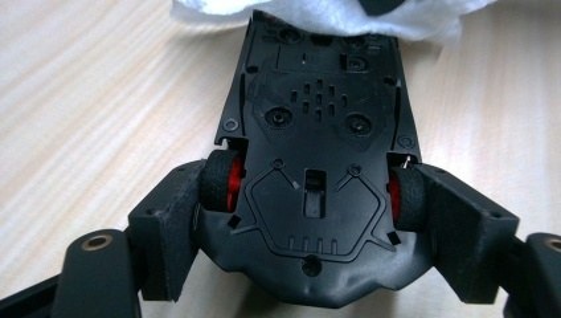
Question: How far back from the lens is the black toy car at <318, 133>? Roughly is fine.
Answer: Around 9 centimeters.

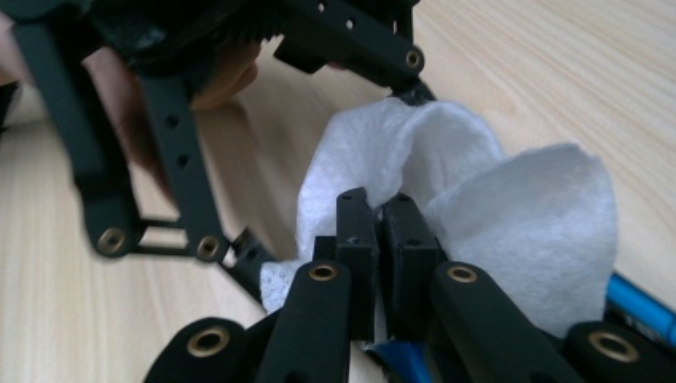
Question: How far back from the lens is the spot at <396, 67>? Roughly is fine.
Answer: Around 11 centimeters.

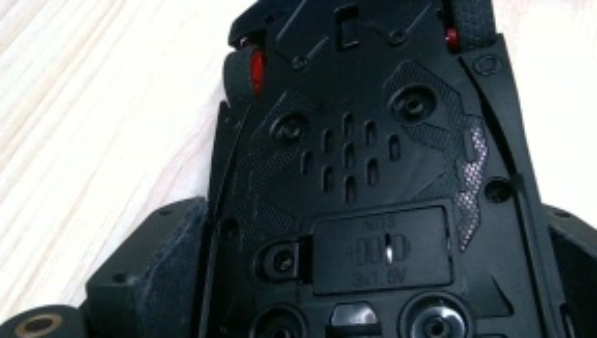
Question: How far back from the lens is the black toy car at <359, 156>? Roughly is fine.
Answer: Around 8 centimeters.

